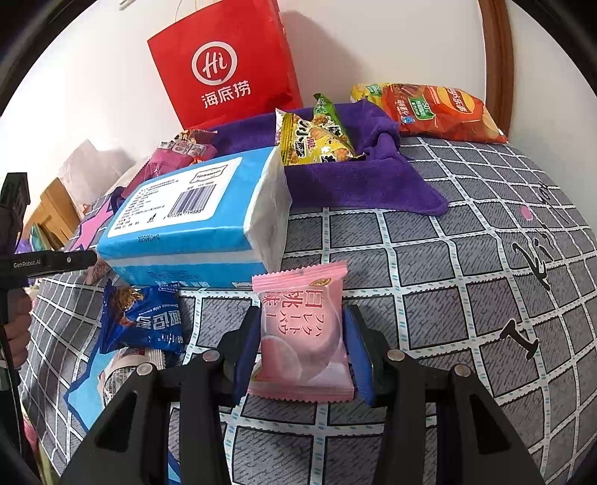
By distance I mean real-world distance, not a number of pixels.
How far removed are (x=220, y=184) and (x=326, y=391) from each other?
0.13m

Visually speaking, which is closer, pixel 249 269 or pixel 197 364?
pixel 197 364

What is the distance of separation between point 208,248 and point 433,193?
0.17m

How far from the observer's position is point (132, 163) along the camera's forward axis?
51.1cm

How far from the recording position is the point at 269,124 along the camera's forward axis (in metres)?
0.32

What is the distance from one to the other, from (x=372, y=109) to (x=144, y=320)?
333 mm

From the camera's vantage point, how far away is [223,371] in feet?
0.23

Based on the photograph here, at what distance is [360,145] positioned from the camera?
0.24 meters

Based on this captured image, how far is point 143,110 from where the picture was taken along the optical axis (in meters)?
0.40

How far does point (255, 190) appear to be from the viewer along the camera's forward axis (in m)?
0.12

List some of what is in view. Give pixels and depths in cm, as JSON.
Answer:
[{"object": "towel", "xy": [358, 182], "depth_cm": 16.7}, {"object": "tissue pack", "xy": [194, 220], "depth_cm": 11.4}, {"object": "pink peach snack packet", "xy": [302, 332], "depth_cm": 10.6}]

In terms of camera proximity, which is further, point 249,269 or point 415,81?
point 415,81

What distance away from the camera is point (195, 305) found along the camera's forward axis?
0.14 meters

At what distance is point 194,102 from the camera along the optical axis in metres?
0.32

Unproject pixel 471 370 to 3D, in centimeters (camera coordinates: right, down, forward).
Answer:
(6.0, 4.2, 5.8)

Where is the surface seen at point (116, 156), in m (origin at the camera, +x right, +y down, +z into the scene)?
(-0.576, -0.301, 0.485)

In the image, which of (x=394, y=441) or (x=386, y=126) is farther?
(x=386, y=126)

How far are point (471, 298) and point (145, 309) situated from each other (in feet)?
0.67
